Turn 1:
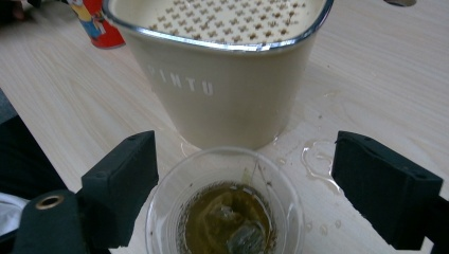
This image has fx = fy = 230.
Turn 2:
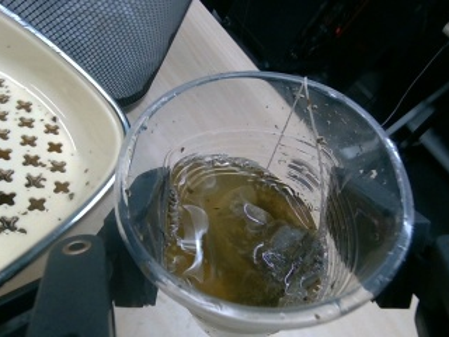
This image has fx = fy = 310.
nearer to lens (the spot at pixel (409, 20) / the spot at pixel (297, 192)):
The spot at pixel (297, 192).
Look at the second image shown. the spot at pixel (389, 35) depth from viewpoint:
149.0 cm.
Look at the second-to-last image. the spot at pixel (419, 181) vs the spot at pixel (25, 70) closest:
The spot at pixel (419, 181).
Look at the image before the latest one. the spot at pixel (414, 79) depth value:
26.9 cm.
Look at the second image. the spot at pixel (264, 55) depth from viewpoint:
177.7 cm.
